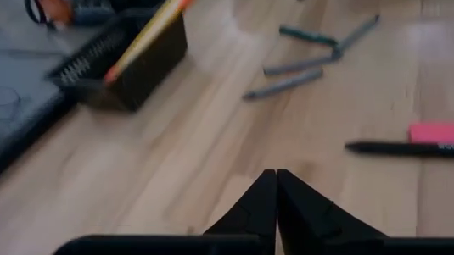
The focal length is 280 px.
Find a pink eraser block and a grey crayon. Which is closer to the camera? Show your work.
Pink eraser block: pixel (438, 133), depth ≈ 20.5 cm
Grey crayon: pixel (306, 76), depth ≈ 28.6 cm
Compare the depths: 20.5 < 28.6
Closer to the camera: pink eraser block
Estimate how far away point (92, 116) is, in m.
0.327
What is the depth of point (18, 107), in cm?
219.9
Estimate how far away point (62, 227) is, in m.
0.228
